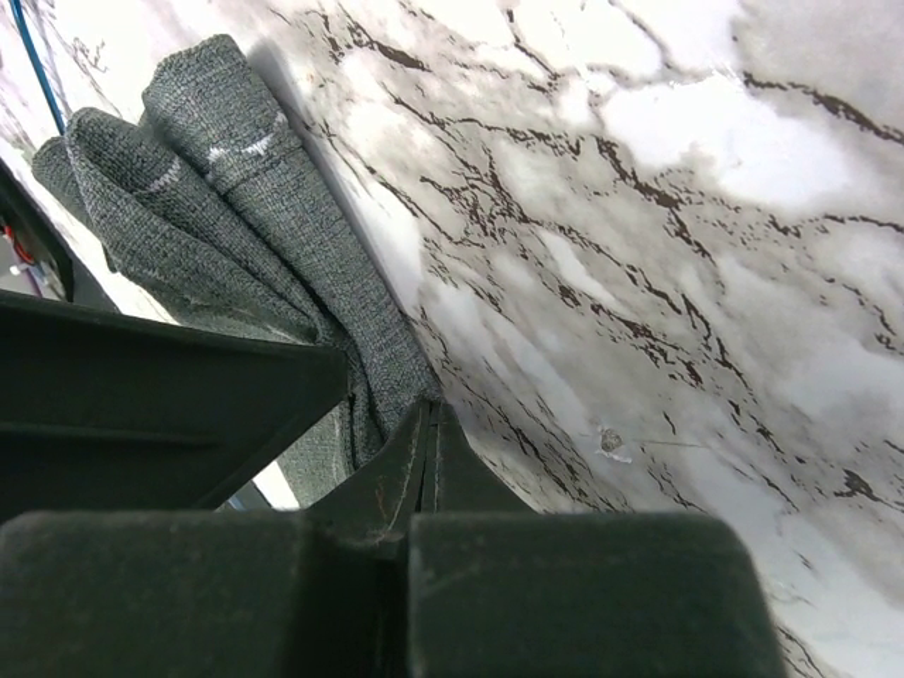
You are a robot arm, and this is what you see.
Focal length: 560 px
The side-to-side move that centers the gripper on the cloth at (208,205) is 2.1 inches to the left.
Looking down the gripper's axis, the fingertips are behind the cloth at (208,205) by 1.2 inches.
